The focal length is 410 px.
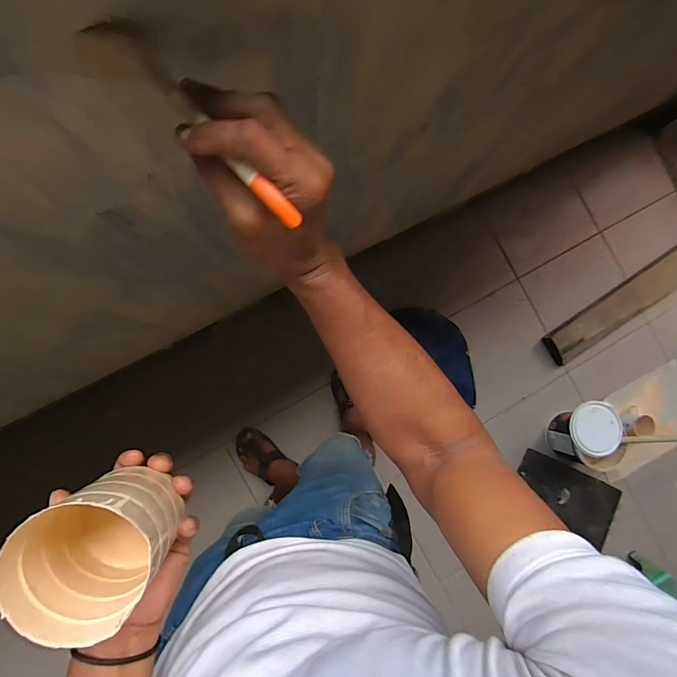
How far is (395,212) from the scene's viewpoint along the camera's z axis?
43.27 inches

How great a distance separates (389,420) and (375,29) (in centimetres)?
35.7

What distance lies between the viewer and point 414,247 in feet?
4.737

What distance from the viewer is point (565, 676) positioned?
7.37 inches

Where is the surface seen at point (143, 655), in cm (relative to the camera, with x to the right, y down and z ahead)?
(-16.6, 27.2, 35.1)

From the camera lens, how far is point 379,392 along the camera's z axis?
14.21 inches

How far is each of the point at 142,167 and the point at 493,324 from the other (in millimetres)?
1309

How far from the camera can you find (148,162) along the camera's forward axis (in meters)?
0.410

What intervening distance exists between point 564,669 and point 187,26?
1.443 ft

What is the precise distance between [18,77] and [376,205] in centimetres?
76.0

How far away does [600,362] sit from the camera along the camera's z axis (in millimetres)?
1461

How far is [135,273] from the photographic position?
2.192 feet

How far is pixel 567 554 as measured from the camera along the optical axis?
246 mm

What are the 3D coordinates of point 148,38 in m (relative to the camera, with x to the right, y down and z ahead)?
(-0.123, -0.196, 0.280)

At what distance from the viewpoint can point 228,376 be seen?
131.8cm

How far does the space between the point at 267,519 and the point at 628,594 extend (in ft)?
1.557

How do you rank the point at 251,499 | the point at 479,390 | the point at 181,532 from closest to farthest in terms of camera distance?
1. the point at 181,532
2. the point at 251,499
3. the point at 479,390

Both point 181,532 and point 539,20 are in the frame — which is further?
point 539,20

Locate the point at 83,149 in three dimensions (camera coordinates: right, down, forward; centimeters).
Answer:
(-21.3, -15.8, 35.8)

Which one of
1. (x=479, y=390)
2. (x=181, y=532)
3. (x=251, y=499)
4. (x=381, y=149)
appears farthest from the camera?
(x=479, y=390)

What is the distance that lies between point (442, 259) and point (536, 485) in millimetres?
885

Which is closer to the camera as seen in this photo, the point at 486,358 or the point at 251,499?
the point at 251,499
